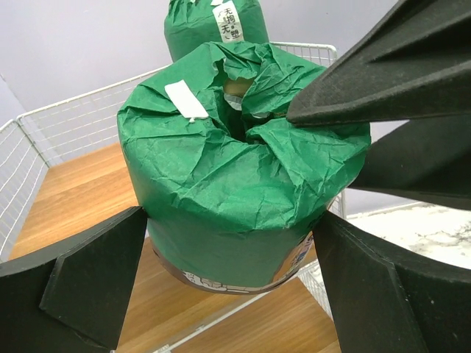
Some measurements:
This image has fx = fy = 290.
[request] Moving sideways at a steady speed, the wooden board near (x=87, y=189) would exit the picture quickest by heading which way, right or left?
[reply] left
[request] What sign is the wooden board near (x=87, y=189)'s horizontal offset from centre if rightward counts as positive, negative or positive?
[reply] negative
